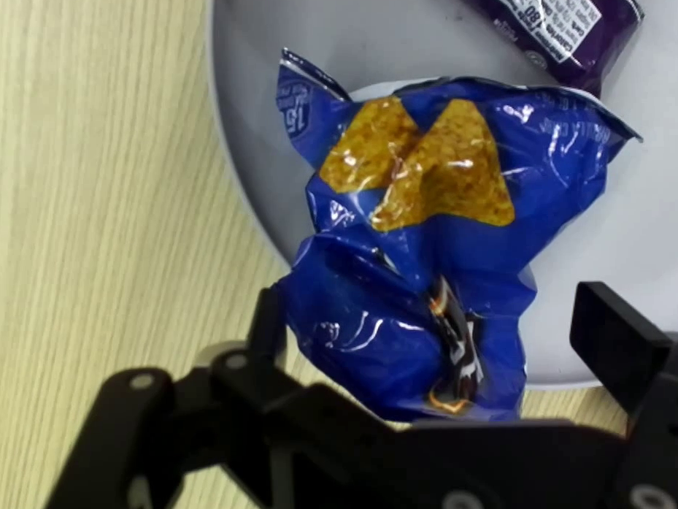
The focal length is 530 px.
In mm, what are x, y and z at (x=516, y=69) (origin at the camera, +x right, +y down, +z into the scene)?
(67, -71, 203)

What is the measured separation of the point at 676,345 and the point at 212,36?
0.545 ft

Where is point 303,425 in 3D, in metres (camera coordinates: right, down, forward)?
(-0.006, 0.028, 0.088)

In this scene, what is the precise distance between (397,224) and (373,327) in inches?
1.40

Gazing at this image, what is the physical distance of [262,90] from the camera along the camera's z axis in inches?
7.93

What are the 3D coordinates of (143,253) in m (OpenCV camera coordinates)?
(-0.084, -0.001, 0.227)

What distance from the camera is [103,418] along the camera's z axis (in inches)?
3.71

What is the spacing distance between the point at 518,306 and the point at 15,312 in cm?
21.2

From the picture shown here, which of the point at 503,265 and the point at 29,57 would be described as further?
the point at 29,57

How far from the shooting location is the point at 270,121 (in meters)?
0.205

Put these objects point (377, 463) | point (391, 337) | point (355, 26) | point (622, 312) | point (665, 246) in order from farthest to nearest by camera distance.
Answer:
point (665, 246) → point (355, 26) → point (391, 337) → point (622, 312) → point (377, 463)

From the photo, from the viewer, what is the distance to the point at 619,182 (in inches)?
8.51

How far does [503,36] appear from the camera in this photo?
0.200m

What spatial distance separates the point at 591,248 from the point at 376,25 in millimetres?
126

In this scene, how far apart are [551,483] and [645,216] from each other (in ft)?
0.575

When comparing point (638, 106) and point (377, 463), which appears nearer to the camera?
point (377, 463)

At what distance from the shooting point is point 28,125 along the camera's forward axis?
0.211 metres

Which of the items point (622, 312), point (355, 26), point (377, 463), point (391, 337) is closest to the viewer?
point (377, 463)

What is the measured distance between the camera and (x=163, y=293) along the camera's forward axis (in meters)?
0.232

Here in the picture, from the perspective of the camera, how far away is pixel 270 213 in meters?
0.209

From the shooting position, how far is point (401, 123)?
0.506ft

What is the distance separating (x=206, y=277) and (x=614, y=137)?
16.4 cm

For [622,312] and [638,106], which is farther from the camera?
[638,106]
